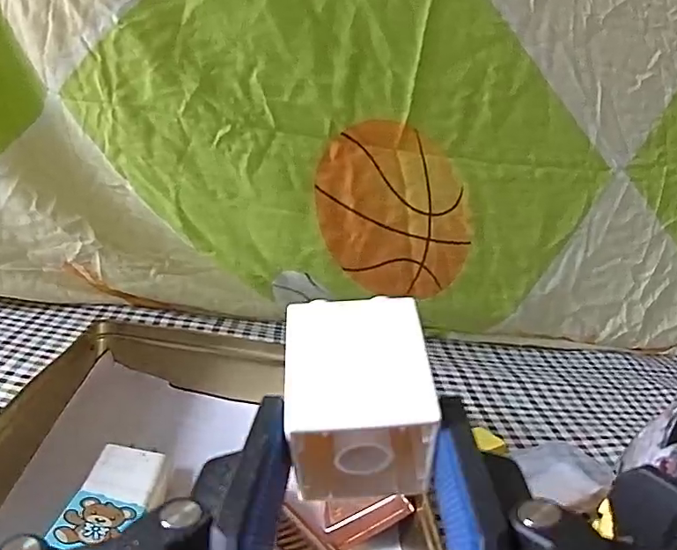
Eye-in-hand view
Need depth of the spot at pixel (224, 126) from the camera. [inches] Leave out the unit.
16.9
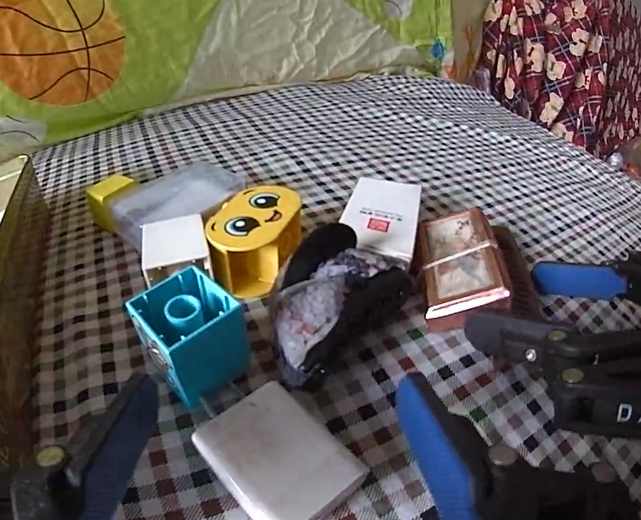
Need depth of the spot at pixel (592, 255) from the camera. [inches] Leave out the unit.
9.2
